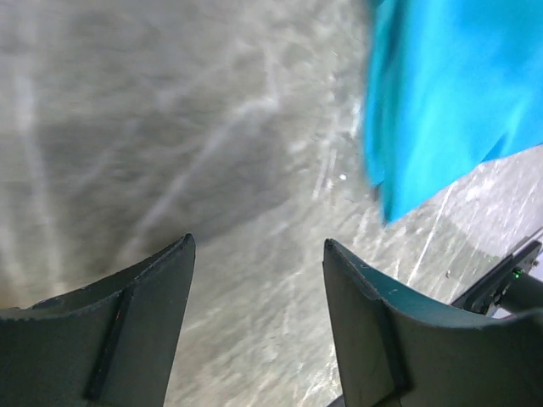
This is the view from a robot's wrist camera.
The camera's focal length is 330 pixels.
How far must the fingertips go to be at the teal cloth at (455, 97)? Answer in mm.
150 millimetres.
